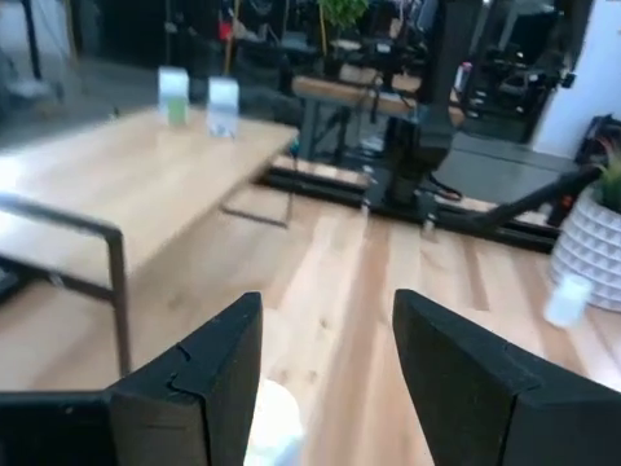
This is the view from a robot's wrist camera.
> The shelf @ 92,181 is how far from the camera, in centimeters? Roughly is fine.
32 centimeters
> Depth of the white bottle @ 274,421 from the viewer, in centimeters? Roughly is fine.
24 centimeters
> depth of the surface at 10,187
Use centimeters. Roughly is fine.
29 centimeters
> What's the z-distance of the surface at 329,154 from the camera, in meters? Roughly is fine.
2.84 meters
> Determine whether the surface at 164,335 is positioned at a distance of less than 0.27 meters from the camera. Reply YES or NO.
NO
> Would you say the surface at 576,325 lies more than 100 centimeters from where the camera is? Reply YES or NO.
NO
